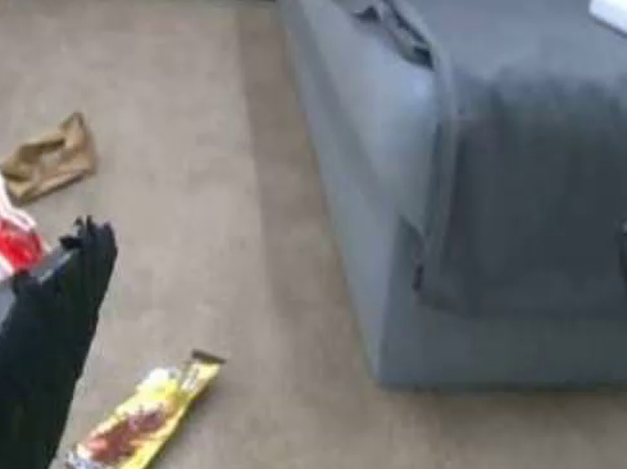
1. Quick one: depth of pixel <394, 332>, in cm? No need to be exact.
72
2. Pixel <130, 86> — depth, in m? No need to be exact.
1.38
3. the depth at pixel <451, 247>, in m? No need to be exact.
0.59
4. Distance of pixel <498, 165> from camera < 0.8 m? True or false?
true
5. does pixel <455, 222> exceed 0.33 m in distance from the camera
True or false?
true
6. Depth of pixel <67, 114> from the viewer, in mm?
1251
